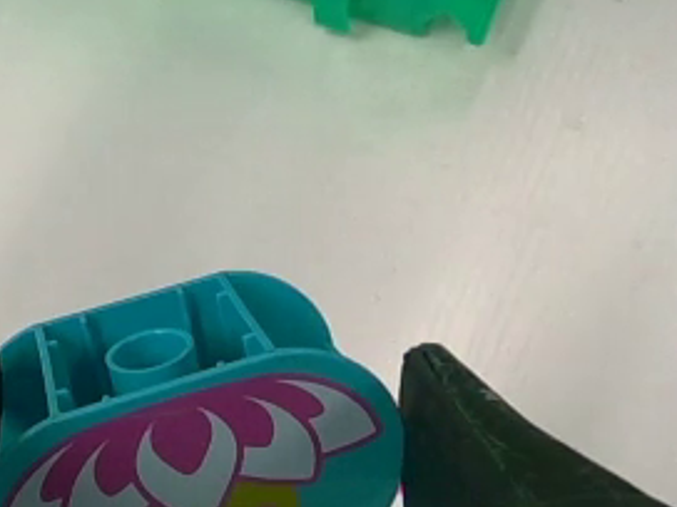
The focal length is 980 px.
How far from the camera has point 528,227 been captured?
0.34 meters

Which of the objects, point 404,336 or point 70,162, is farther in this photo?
point 70,162

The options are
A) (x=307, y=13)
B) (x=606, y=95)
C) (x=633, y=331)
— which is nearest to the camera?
(x=633, y=331)

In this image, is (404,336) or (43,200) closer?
(404,336)

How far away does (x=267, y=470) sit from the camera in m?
0.13

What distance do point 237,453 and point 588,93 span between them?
26.1cm

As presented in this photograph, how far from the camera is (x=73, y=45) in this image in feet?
1.25

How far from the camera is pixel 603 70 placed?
0.35 m

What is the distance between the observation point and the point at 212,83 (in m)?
0.37

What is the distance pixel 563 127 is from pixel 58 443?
26.6 cm

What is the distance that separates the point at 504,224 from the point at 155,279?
0.399 ft

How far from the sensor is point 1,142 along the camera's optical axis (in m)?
0.37

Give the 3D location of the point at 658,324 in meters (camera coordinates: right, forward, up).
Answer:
(0.100, 0.322, -0.023)

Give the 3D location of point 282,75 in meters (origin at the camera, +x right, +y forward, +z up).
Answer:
(-0.022, 0.366, 0.067)

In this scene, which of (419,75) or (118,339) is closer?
(118,339)

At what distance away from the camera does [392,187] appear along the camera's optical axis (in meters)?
0.35

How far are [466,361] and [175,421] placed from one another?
20.9cm

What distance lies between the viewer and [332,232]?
0.34m

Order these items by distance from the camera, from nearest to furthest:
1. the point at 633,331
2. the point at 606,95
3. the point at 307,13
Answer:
the point at 633,331, the point at 606,95, the point at 307,13

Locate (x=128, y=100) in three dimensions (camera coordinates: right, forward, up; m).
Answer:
(-0.081, 0.369, 0.059)

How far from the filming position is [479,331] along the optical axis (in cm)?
32.6

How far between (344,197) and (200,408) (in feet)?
0.75

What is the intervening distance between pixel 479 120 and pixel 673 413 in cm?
11.7
